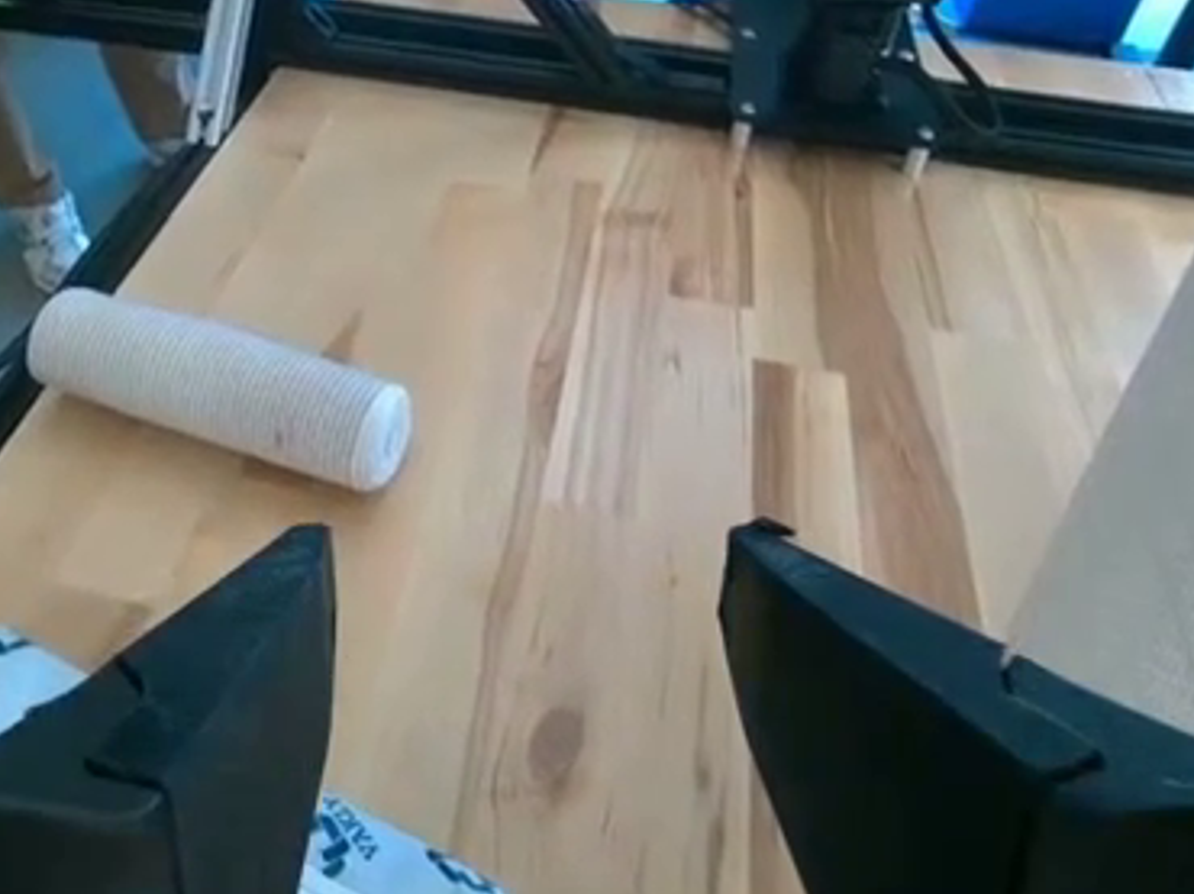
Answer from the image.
(1) Can you estimate how long the white roll @ 179,369 is in centimetres? No need to be exact.
Solution: 17 centimetres
(2) Teleop here, how wide is the white roll @ 179,369 so I can set the jaws in centimetres? No need to be exact.
Solution: 5 centimetres
(3) What distance is the white roll @ 179,369 from the camera at in centimetres? No need to be exact.
Solution: 43 centimetres
